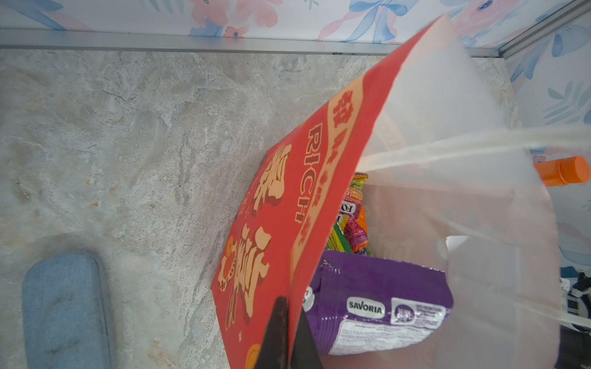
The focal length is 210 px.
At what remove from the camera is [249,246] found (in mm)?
145

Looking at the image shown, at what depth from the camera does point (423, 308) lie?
0.12 m

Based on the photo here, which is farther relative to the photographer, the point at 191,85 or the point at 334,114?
the point at 191,85

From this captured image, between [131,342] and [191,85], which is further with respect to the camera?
[191,85]

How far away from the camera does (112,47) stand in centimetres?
29.5

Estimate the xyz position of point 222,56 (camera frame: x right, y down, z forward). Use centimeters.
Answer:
(-11.1, -20.3, 33.6)

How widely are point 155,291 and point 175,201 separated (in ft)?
0.37

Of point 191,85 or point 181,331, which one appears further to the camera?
point 191,85

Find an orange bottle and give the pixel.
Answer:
[562,171]

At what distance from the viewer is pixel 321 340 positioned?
0.453 ft

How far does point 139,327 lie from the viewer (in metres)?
0.26

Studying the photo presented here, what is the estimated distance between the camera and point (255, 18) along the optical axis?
13.40 inches

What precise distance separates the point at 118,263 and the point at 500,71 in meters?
0.93

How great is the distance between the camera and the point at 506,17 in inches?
18.91

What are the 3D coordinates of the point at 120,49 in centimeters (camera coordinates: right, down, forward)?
(-24.5, -18.8, 29.8)

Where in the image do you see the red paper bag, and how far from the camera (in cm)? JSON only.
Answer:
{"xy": [288, 191], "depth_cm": 11.5}

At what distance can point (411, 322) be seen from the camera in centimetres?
12.5

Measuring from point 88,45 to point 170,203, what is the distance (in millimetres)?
236

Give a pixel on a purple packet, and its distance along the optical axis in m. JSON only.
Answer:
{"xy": [377, 287], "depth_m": 0.131}

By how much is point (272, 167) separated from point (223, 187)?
0.574 feet
